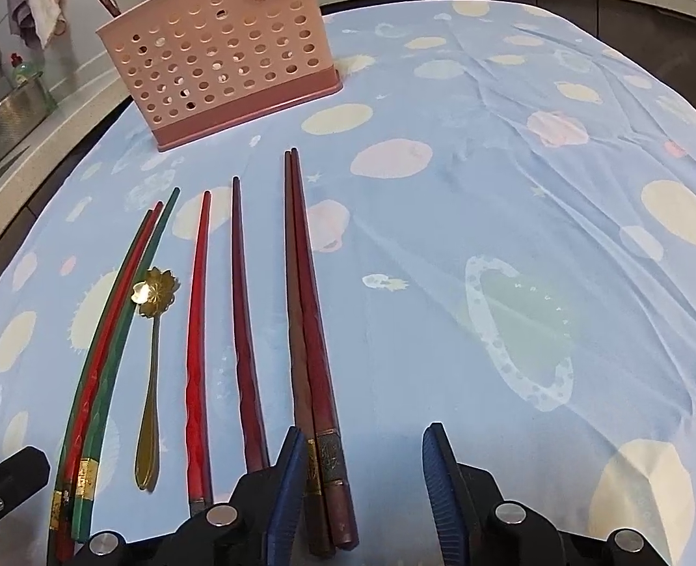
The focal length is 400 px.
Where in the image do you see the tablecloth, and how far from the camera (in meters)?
(592,226), 0.163 meters

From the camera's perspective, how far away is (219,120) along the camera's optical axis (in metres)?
0.33

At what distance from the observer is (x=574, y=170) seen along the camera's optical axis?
0.19 metres

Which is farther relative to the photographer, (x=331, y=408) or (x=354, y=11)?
(x=354, y=11)

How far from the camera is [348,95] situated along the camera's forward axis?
313 mm

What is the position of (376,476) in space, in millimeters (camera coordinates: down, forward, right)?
(61, 117, 9)

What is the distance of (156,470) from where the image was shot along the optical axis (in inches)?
5.29

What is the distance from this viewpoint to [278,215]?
21.9 centimetres

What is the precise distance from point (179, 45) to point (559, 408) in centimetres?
35.5

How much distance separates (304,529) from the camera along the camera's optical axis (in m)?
0.11

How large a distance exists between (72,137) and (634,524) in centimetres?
67.3

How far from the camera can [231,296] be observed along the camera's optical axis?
0.19 meters

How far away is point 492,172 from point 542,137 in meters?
0.05

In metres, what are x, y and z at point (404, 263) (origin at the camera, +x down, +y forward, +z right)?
(-0.009, 0.174, 0.024)

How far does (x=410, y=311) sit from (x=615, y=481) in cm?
9.8

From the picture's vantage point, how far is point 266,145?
0.925 feet

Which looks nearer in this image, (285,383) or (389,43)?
(285,383)

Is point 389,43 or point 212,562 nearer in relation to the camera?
point 212,562
